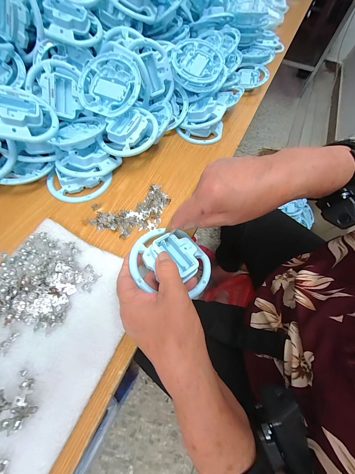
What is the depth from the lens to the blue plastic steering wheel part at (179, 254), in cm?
24.1
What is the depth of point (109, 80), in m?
0.306
